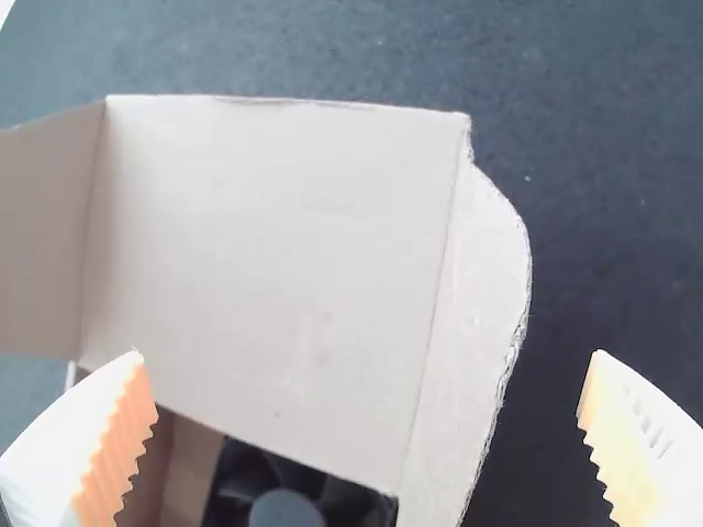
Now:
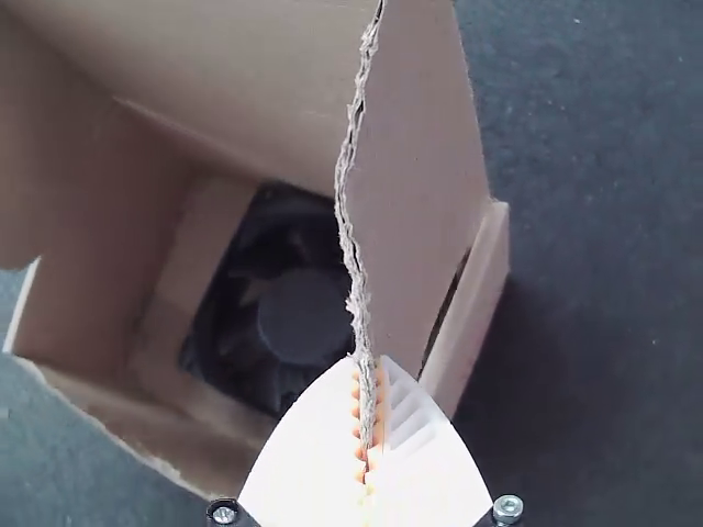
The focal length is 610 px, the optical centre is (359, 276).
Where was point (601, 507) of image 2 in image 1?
out of view
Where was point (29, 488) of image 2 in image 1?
out of view
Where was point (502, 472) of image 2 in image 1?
out of view
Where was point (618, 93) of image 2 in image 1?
[572, 260]
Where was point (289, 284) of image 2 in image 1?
[269, 501]
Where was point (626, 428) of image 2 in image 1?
out of view
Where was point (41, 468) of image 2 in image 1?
out of view
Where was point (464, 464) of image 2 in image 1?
out of view
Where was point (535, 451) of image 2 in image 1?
out of view
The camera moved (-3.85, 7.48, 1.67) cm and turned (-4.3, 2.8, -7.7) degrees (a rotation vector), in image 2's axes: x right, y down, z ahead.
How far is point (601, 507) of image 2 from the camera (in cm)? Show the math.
In image 1: out of view, so can't triangulate
Estimated depth ≈ 23.4 cm
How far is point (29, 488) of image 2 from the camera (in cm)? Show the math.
In image 1: out of view, so can't triangulate
Estimated depth ≈ 32.3 cm
